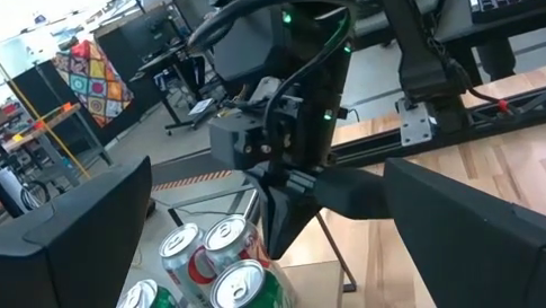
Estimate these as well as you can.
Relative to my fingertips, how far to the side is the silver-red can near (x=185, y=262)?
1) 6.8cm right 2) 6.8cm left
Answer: 2
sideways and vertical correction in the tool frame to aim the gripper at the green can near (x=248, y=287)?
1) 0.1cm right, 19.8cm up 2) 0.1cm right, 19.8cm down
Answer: 2
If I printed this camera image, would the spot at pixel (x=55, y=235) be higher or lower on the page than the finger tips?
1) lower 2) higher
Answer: 1
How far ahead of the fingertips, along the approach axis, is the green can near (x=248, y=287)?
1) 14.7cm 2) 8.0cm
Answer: 1
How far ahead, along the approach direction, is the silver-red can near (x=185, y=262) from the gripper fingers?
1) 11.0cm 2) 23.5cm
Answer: 2
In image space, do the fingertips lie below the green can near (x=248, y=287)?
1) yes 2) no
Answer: 2
